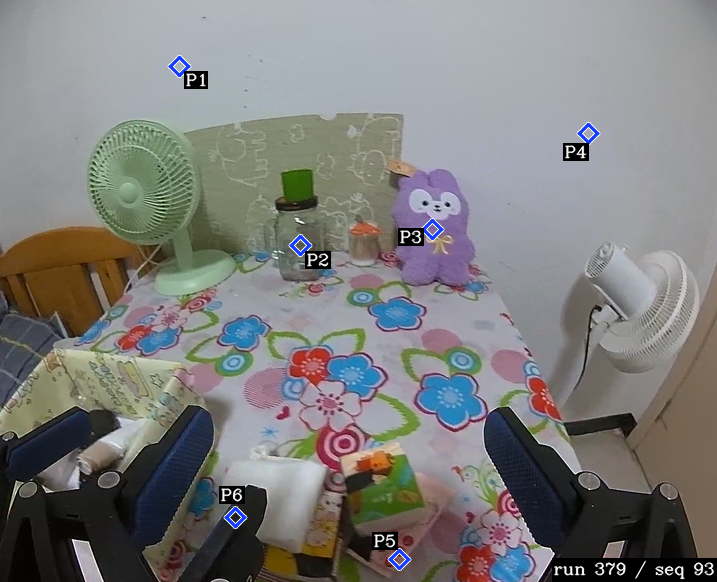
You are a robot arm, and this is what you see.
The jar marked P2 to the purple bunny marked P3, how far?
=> About 22.0 cm apart.
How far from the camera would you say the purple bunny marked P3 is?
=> The purple bunny marked P3 sits about 53.4 cm away.
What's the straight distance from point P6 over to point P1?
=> Around 75.9 cm.
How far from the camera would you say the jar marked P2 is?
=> It's about 53.5 cm away.
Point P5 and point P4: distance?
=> Looks like 78.9 cm.
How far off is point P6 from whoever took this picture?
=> That's 7.7 cm.
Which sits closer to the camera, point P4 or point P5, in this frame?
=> Pretty sure it's point P5.
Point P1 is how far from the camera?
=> It's roughly 49.5 cm from the lens.
